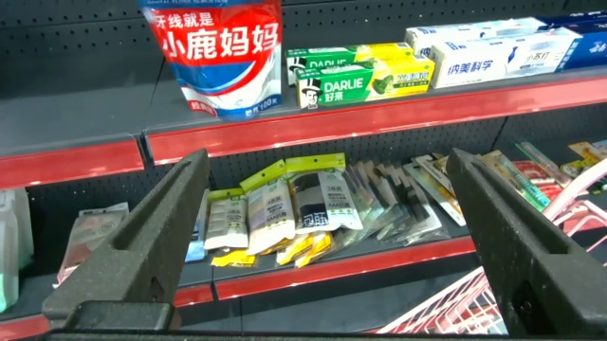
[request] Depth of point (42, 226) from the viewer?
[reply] The depth is 77.1cm.
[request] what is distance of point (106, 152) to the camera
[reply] Roughly 38.6cm from the viewpoint.
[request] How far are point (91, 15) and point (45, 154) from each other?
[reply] 30.9cm
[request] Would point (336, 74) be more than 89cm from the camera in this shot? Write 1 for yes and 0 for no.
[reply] 0
